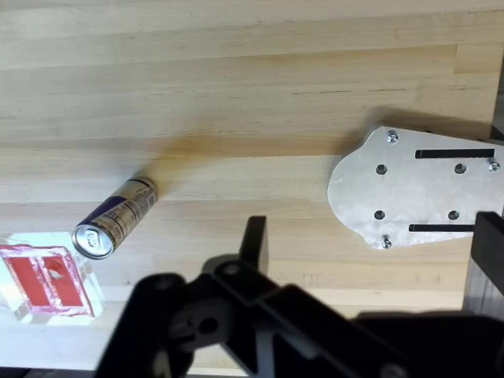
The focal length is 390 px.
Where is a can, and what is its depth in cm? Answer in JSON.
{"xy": [99, 234], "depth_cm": 45.5}
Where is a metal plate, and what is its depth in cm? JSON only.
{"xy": [428, 193], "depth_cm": 52.2}
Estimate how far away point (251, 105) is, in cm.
50.1
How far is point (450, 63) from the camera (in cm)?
45.7
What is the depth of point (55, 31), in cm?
48.2
